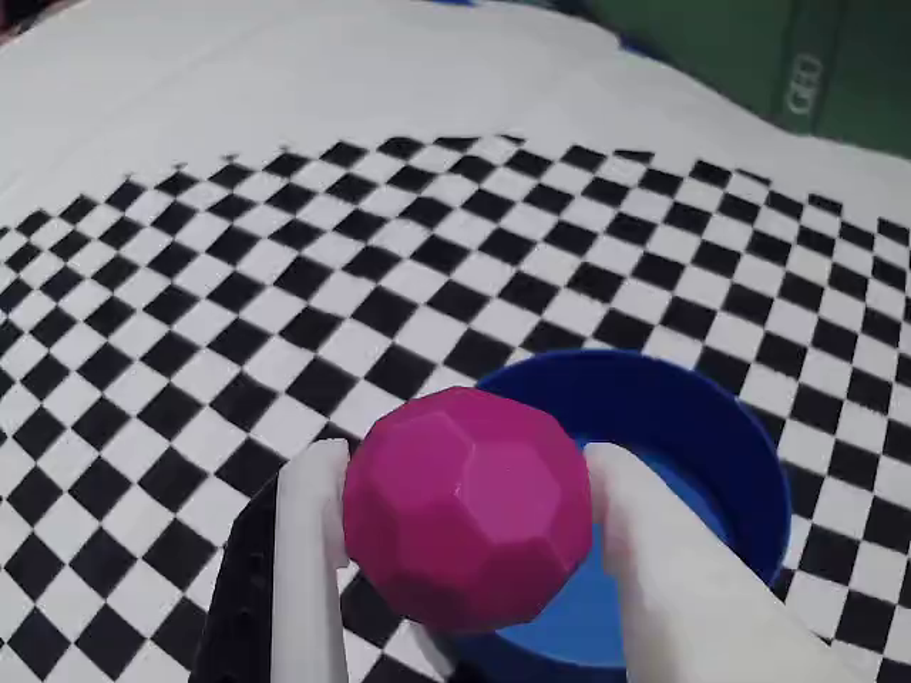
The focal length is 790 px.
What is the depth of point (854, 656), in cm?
20.0
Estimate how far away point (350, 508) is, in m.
0.109
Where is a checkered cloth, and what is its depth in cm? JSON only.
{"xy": [222, 313], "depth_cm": 28.4}
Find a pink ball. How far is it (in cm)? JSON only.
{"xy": [466, 501], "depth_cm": 9.8}
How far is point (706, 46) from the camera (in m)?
0.424
